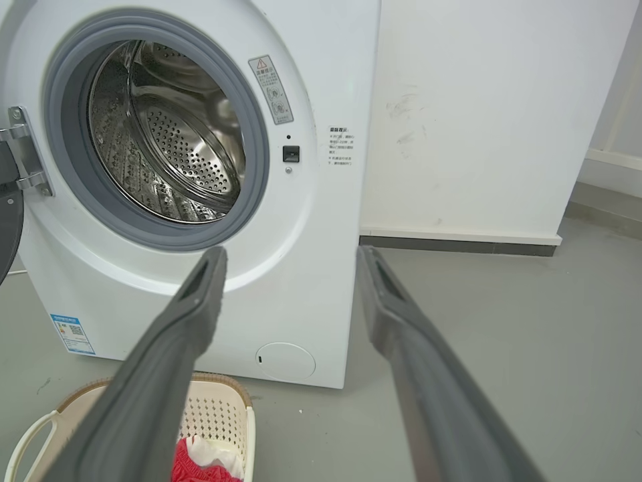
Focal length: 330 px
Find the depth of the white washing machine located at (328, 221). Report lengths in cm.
46.4 centimeters or so.
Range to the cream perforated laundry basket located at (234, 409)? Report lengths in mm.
That's 522 millimeters.
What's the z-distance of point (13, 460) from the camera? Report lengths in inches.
That's 14.1 inches.
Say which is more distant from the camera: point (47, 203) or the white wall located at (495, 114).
Probably the white wall located at (495, 114).
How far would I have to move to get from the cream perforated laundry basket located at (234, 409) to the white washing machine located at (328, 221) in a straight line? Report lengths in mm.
Roughly 339 millimeters.
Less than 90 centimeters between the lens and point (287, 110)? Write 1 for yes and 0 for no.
1
